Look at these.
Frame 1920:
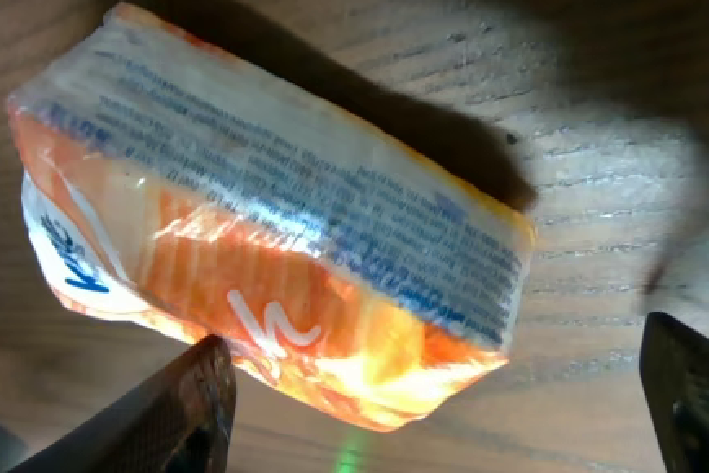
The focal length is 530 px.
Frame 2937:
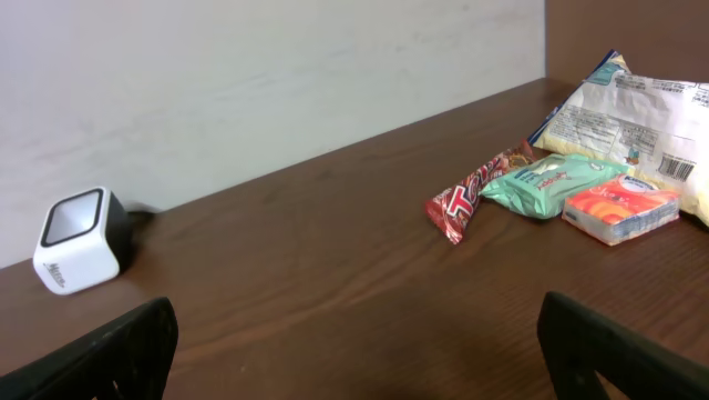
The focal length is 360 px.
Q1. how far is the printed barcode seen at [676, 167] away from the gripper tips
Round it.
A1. ~14 in

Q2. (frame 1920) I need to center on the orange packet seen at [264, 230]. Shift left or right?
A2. Left

